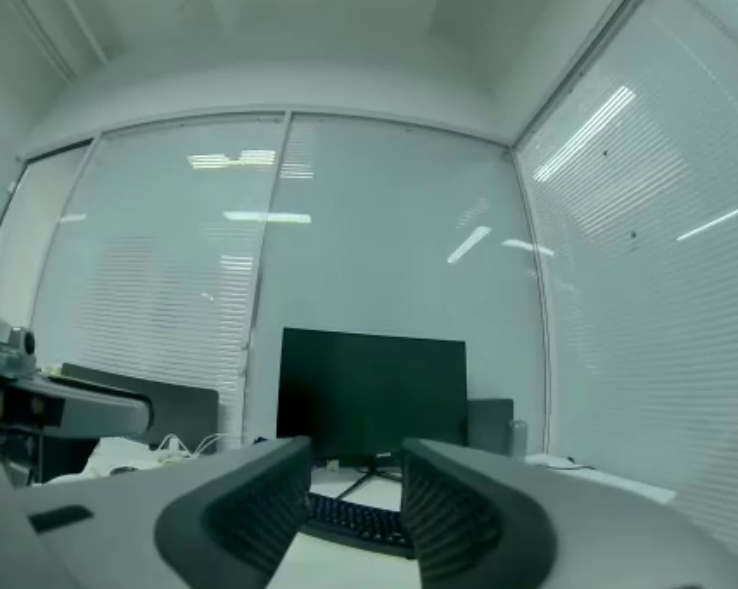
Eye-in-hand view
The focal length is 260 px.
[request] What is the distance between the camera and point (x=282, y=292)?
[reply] approximately 96.7 cm
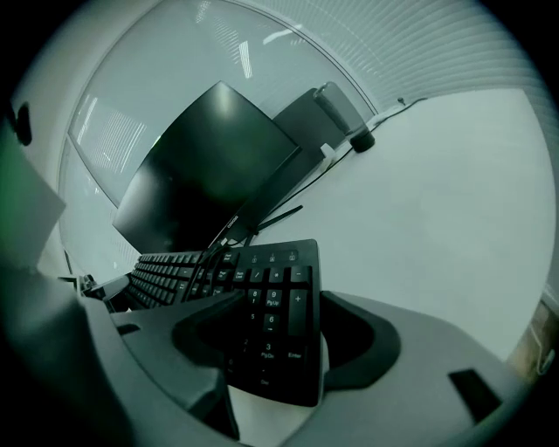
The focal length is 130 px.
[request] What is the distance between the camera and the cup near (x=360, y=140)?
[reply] approximately 29.0 cm
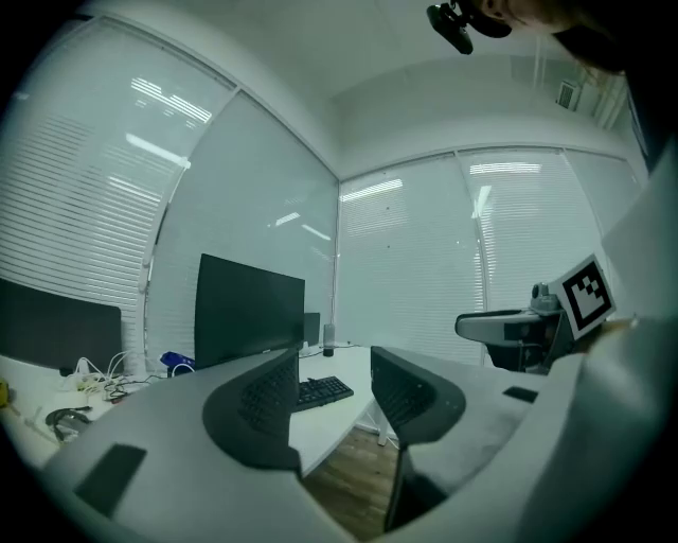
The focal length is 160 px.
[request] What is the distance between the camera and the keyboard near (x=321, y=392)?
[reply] approximately 48.1 cm
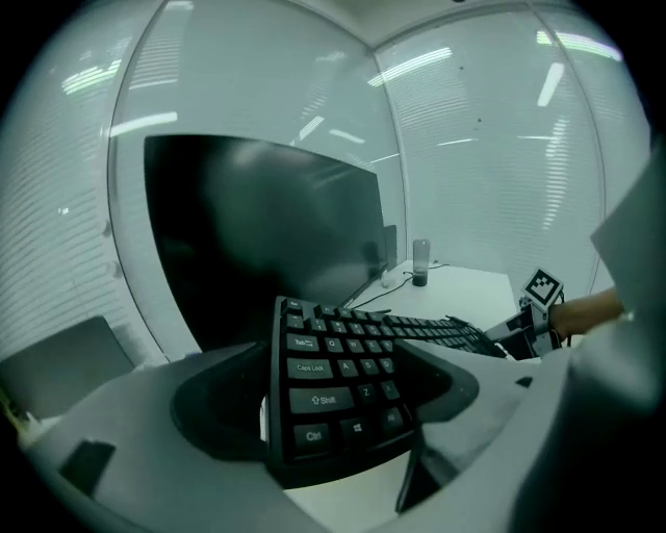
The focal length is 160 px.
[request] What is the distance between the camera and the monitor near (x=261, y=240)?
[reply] approximately 21.2 cm
